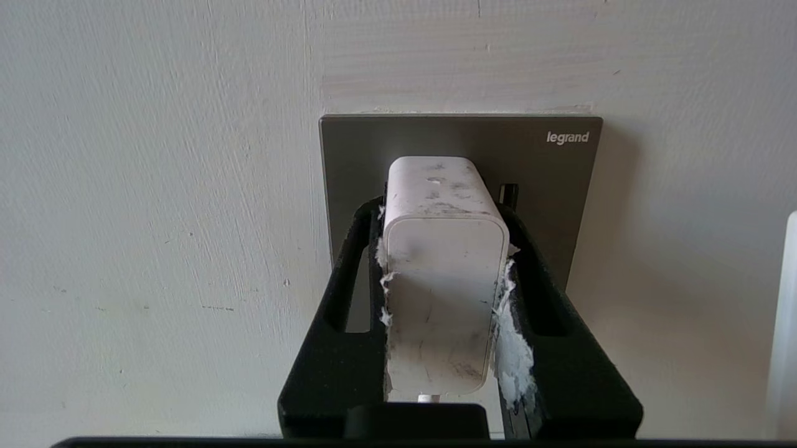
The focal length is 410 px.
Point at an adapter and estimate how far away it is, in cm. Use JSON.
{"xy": [444, 274], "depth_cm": 9.8}
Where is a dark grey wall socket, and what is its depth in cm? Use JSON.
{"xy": [349, 162], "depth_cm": 12.9}
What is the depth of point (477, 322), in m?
0.103
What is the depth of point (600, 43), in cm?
11.9
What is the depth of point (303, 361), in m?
0.075
